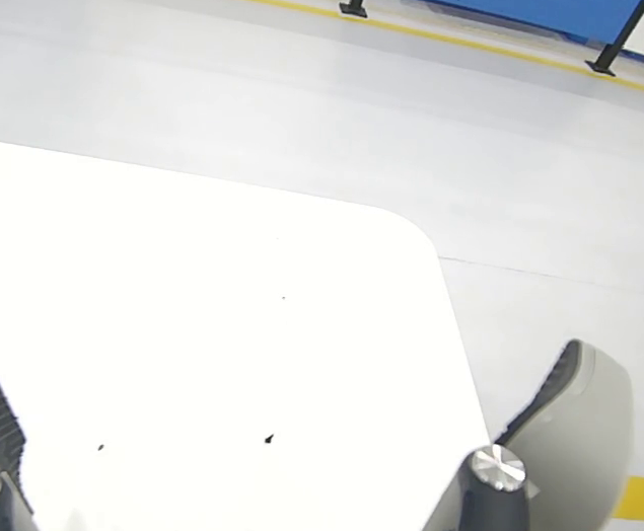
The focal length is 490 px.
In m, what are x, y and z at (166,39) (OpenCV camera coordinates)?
(-0.661, -0.939, 2.053)

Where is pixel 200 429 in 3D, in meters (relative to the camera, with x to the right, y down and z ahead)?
(-0.071, 0.092, 0.258)

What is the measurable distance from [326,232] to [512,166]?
5.782 feet

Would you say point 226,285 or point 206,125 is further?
point 206,125

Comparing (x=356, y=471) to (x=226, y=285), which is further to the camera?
(x=226, y=285)

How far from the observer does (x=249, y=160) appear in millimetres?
1592

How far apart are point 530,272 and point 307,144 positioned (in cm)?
83.5

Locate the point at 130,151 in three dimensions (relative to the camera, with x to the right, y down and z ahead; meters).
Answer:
(-0.606, -0.353, 1.482)

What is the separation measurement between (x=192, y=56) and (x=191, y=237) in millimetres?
1885

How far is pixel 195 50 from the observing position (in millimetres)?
2045

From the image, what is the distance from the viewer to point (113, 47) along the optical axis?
1910 mm

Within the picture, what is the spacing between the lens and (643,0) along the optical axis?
2761 mm

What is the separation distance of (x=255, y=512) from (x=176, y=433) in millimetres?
61

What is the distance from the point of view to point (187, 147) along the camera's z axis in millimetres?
1565

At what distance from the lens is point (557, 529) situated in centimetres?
8.7

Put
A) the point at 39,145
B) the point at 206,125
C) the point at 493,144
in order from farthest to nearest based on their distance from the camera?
the point at 493,144, the point at 206,125, the point at 39,145

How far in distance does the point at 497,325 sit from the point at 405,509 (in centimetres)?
119.0

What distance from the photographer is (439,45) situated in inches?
105.74

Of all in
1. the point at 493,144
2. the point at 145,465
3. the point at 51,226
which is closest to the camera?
the point at 145,465

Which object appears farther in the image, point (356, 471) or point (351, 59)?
point (351, 59)

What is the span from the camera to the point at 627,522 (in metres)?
1.102

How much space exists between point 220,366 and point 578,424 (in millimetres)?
231

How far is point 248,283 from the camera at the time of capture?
348mm
